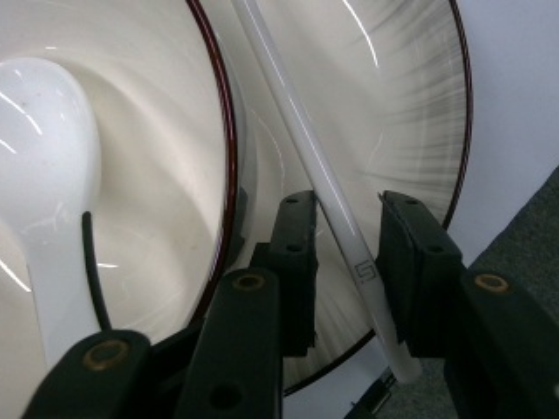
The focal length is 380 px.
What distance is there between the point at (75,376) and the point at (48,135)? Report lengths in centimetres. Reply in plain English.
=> The point at (48,135) lies at a distance from the point at (75,376) of about 10.7cm.
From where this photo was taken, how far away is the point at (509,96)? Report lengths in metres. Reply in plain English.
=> Looking through the camera, the point at (509,96) is about 0.130m away.
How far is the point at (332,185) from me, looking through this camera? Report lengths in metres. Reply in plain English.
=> The z-distance from the camera to the point at (332,185) is 0.097m.
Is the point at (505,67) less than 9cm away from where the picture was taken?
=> no
